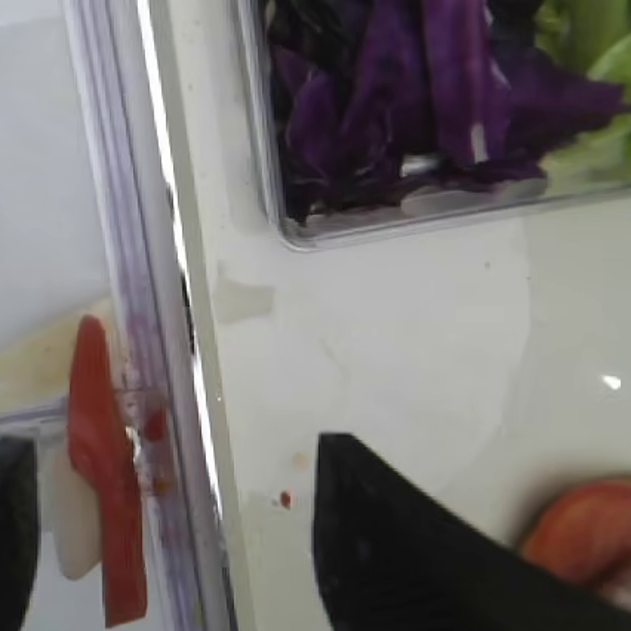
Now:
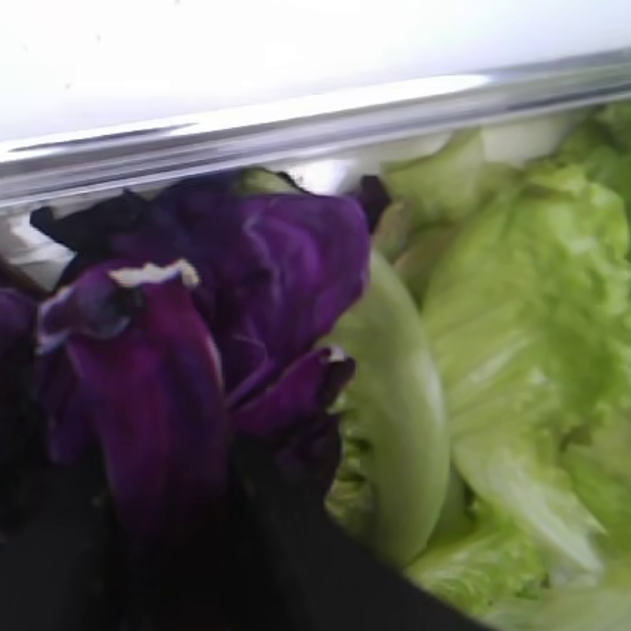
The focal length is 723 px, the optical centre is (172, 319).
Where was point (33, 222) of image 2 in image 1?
out of view
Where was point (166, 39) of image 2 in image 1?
out of view
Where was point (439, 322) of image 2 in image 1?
out of view
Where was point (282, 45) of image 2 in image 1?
out of view
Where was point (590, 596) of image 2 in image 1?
out of view
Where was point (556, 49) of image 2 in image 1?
out of view
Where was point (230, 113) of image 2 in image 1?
out of view
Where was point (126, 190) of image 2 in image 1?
out of view
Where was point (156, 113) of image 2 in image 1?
out of view
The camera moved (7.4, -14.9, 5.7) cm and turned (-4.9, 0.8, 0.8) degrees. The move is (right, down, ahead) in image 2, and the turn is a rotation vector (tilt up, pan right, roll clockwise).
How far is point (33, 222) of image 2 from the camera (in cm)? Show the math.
Match in image 1: out of view, so can't triangulate
Depth by eye ≈ 15.4 cm
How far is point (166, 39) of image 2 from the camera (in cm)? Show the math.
Match in image 1: out of view, so can't triangulate
Depth by eye ≈ 15.3 cm
